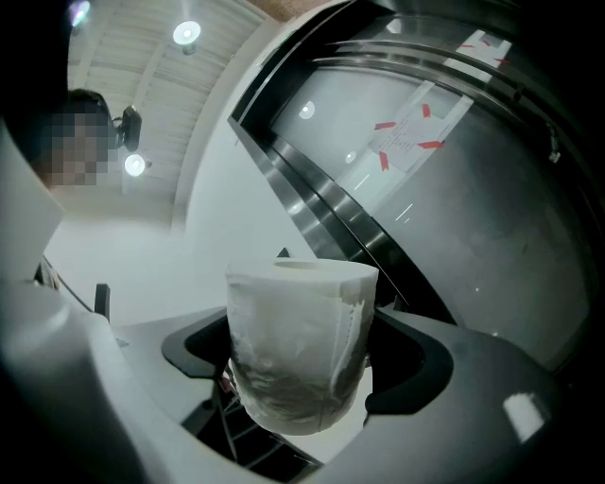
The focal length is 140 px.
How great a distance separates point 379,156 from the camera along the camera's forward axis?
0.51 metres

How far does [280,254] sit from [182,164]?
4.61 metres

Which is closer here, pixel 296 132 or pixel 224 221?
pixel 296 132

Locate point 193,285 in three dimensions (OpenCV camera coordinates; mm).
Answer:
(-1863, 760, 2025)

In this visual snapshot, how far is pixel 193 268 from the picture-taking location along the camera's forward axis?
200.7 cm

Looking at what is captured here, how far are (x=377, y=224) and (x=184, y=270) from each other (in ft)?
12.22

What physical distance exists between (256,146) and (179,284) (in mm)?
3525

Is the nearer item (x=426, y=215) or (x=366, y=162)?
(x=426, y=215)

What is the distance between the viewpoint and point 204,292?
1.48 m

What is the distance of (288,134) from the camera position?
2.956 ft

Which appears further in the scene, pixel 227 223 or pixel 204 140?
pixel 204 140

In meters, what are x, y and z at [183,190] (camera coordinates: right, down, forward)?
(-3.512, -1.484, 3.371)

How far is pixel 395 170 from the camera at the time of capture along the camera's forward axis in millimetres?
466

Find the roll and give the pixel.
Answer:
(301,340)

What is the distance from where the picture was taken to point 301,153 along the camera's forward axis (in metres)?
0.79

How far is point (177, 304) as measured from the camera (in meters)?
2.31

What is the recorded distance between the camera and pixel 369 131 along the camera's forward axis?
1.738 ft

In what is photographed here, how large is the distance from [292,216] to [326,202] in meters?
0.24
